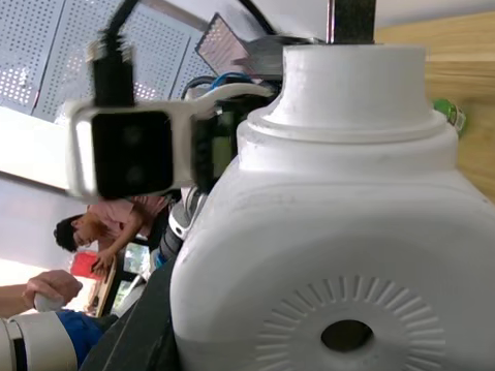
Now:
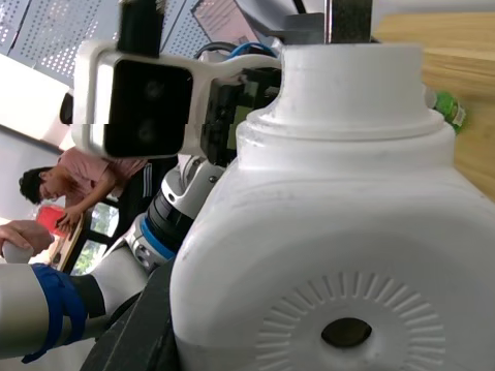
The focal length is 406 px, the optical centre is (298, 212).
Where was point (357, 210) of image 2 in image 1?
moved
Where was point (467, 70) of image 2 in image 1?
[461, 74]
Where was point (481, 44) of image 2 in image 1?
[472, 47]
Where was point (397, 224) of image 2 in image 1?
moved
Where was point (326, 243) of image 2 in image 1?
moved
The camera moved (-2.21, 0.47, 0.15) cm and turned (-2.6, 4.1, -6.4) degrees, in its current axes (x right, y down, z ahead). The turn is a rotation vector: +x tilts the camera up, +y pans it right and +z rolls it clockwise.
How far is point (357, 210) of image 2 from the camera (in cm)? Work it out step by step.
In image 1: it moved, so can't triangulate
Depth: about 5.7 cm
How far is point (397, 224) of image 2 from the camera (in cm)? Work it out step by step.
In image 1: it moved, so can't triangulate
Depth: about 5.8 cm
